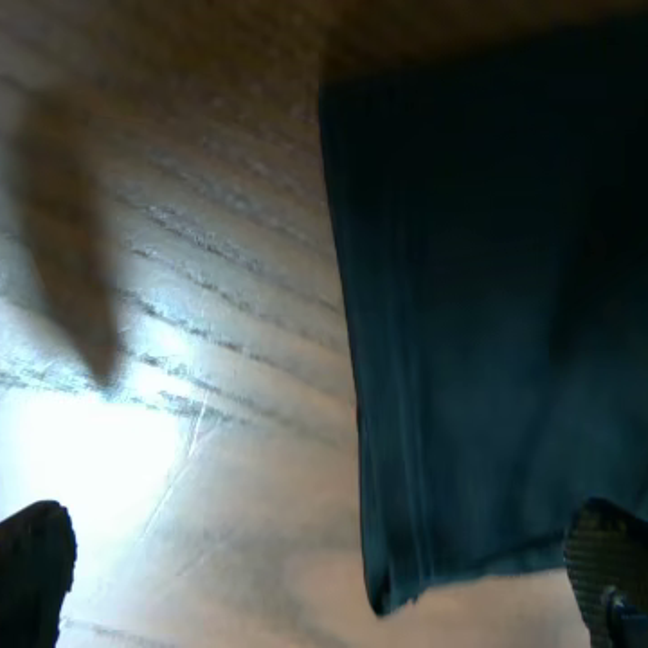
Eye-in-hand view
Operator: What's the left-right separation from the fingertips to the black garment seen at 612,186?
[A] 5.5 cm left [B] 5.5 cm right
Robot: [B] 5.5 cm right
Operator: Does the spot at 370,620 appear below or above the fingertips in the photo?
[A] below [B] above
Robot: [A] below
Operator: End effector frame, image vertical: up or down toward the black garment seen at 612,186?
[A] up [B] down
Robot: [A] up
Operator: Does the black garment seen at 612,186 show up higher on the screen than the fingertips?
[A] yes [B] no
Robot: [A] yes
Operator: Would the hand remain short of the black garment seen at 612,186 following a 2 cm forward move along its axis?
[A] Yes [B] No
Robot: [A] Yes
